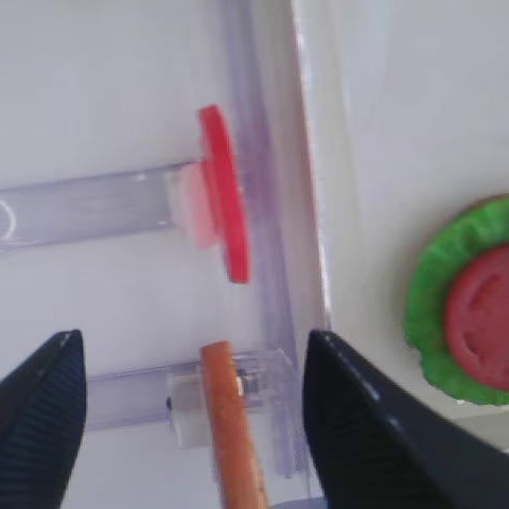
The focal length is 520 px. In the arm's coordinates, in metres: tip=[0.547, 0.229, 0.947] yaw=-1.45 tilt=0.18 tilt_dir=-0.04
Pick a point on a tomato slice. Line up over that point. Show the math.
Tomato slice: pixel (488, 301)
Spot straight below the gripper: (181, 222)
Offset right in the picture ≈ 0.158 m
Offset up in the picture ≈ -0.039 m
Picture right, in the arm's axes = (cos(yaw), sin(yaw)) = (cos(-1.45), sin(-1.45)) = (0.121, -0.993)
Picture up, in the arm's axes = (-sin(yaw), cos(yaw)) = (0.993, 0.121)
Move = offset right × picture right + offset up × picture up = 0.158 × (0.121, -0.993) + (-0.039) × (0.993, 0.121) = (-0.020, -0.162) m
New position = tip + move = (0.547, 0.229) + (-0.020, -0.162) = (0.527, 0.067) m
Length of the move = √((-0.020)² + (-0.162)²) = 0.163 m
Lined up already (within 0.02 m)? 0.163 ≥ 0.02, so no
